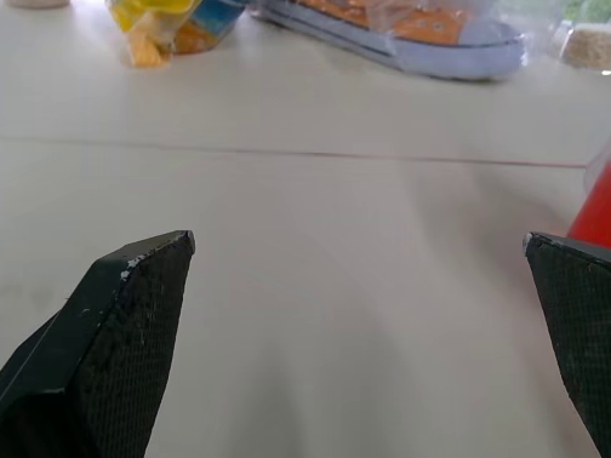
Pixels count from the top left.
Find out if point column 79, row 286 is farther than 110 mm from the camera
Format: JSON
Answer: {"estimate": false}
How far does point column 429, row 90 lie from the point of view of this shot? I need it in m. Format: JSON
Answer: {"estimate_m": 0.399}
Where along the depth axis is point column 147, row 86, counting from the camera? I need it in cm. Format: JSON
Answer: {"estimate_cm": 34.3}
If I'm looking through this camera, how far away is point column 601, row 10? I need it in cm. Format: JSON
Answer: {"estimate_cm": 44.8}
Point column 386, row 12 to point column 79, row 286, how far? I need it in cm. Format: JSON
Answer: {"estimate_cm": 39.5}
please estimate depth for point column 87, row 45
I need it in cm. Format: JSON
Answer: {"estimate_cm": 39.0}
